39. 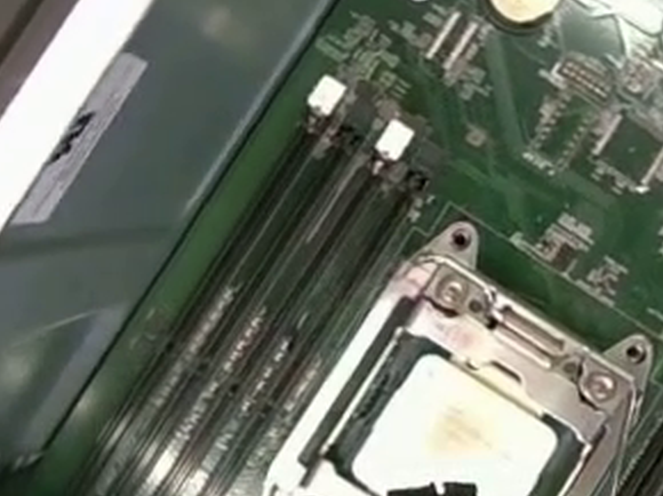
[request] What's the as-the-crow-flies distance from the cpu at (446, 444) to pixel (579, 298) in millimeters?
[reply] about 52 mm
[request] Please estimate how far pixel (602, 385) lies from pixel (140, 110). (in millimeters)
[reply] about 144 mm
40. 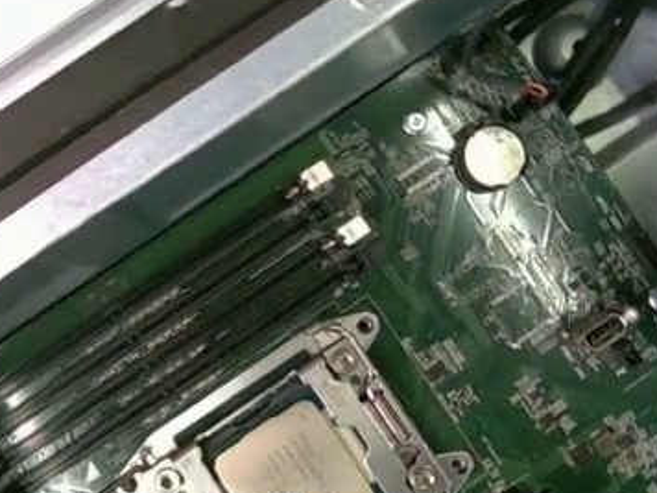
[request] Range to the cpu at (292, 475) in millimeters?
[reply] about 234 mm
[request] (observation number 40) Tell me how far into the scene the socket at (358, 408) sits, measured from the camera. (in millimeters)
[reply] about 239 mm
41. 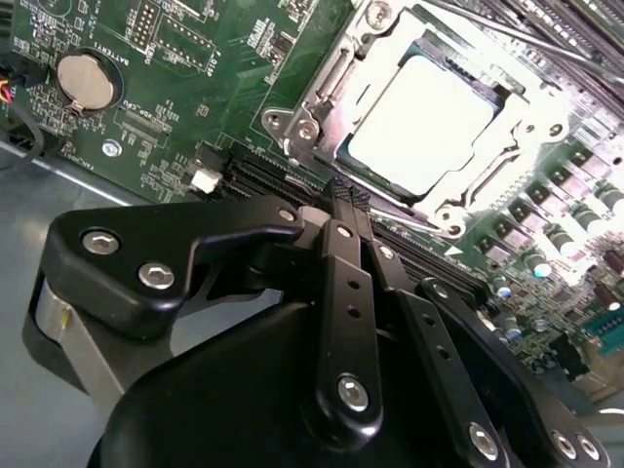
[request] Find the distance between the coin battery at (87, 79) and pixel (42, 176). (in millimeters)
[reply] about 46 mm
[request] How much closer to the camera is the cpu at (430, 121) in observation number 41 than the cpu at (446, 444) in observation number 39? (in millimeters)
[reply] 97 mm
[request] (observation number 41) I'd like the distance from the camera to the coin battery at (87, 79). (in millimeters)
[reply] about 140 mm
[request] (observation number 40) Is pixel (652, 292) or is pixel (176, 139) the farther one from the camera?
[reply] pixel (652, 292)
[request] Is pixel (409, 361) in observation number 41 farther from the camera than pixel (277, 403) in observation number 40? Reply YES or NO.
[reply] NO
